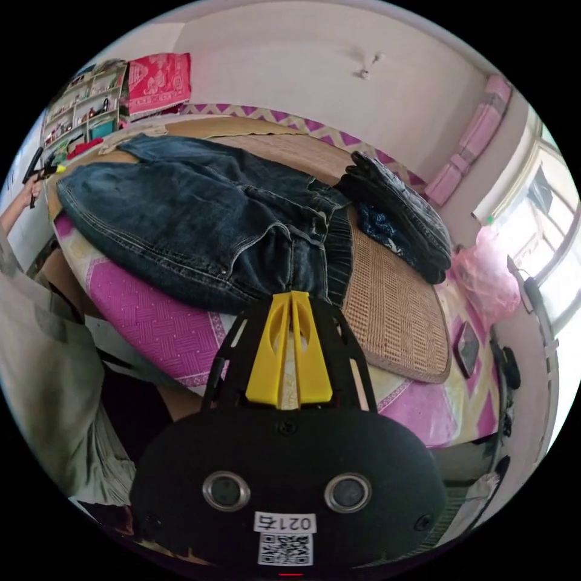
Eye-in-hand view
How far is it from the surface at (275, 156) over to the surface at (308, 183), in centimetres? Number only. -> 33.4
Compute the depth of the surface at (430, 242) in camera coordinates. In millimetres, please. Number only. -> 391
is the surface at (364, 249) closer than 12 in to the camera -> No.
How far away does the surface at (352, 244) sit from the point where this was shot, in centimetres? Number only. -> 33.1
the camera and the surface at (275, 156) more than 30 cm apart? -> Yes.
